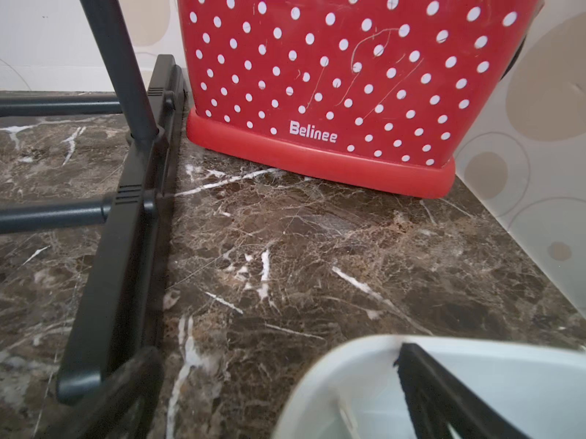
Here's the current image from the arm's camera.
1. camera to the spot at (338, 212) distance pls
0.237 meters
2. what is distance of the spot at (162, 107) to the camera
0.250 meters
3. What's the distance to the spot at (444, 132) from the camera position?
0.201 meters
4. Along the viewing direction, how far away is the spot at (92, 17)?
0.153 meters
5. From where this photo was taken, how far away is the spot at (260, 320)?
0.165 meters
6. When you look at this picture and think about how far things are from the camera, which would you say is nearer, the spot at (153, 390) or the spot at (247, 108)?
The spot at (153, 390)
